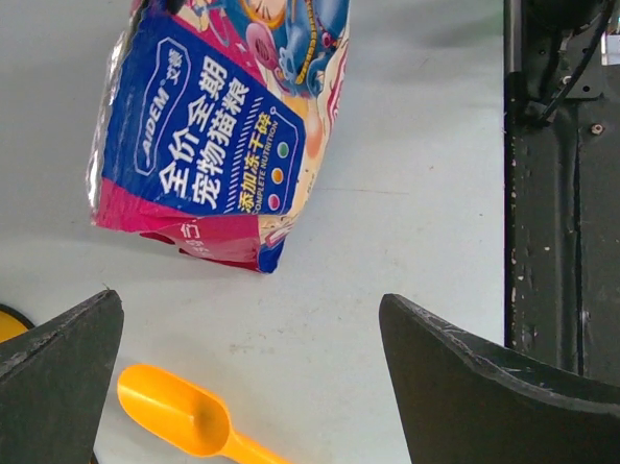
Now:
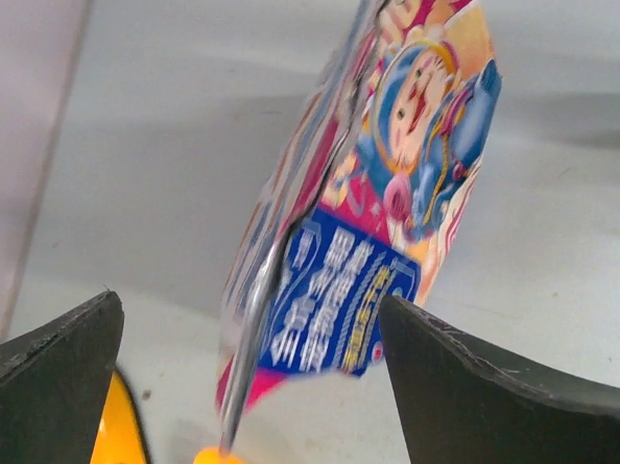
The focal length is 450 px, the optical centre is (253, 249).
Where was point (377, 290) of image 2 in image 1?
[262, 135]
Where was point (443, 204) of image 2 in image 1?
[318, 73]
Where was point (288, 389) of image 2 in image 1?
[205, 300]
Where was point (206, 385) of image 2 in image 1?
hidden
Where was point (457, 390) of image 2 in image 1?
on the gripper
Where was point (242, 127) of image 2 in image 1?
hidden
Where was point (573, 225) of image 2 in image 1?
[437, 106]
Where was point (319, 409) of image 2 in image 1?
[238, 313]
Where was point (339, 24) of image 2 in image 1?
out of view
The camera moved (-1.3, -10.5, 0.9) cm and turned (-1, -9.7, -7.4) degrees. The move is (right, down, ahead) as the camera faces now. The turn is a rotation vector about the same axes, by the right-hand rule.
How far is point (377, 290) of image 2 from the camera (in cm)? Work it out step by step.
Match in image 1: (262, 135)
Lens distortion: small
Without the rotation = (262, 135) rotated by (1, 9.7, 7.4) degrees = (355, 131)
Shift in y = 131 - 290 = -159 px
Pixels from centre = 131 - 249 = -118 px
Depth = (focal length * move down - pixels from centre * move ahead) / shift = (450 * (-10.5) - (-118) * 0.9) / (-159) = (-4725 - (-106.2)) / (-159) = -4618.8 / (-159) = 29.0 cm
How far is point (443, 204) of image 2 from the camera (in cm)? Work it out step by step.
Match in image 1: (318, 73)
Lens distortion: small
Without the rotation = (318, 73) rotated by (1, 9.7, 7.4) degrees = (423, 71)
Shift in y = 71 - 204 = -133 px
Pixels from centre = 71 - 249 = -178 px
Depth = (focal length * move down - pixels from centre * move ahead) / shift = (450 * (-10.5) - (-178) * 0.9) / (-133) = (-4725 - (-160.2)) / (-133) = -4564.8 / (-133) = 34.3 cm
